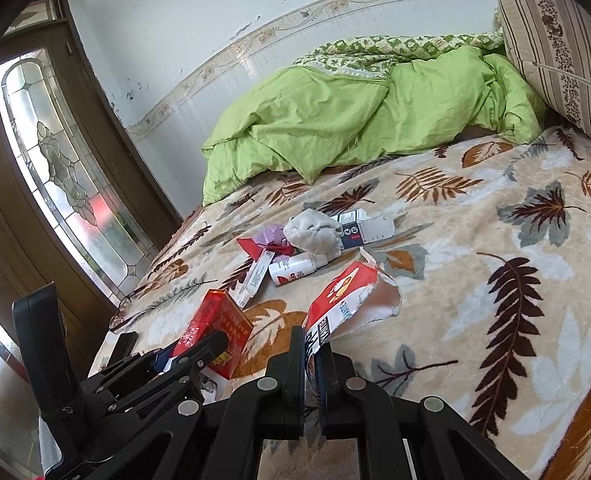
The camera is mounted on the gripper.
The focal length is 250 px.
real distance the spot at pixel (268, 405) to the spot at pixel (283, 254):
29.6 cm
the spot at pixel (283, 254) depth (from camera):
36.4 cm
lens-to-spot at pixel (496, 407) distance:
10.3 cm
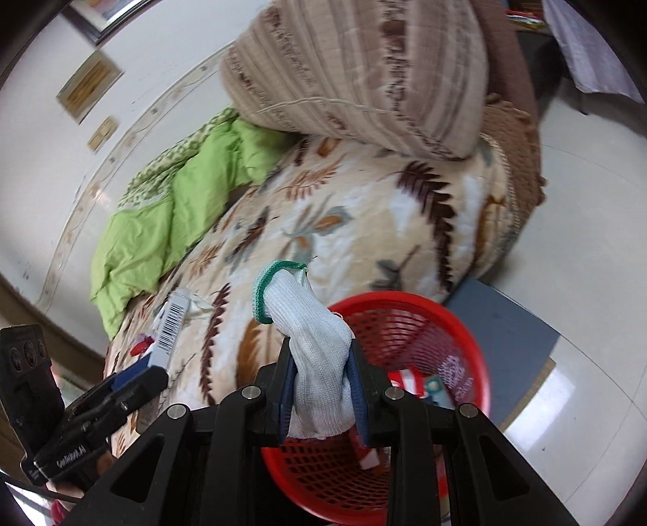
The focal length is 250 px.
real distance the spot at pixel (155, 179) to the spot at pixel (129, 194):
14.9 cm
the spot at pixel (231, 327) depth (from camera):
34.4 cm
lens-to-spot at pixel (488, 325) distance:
29.3 cm
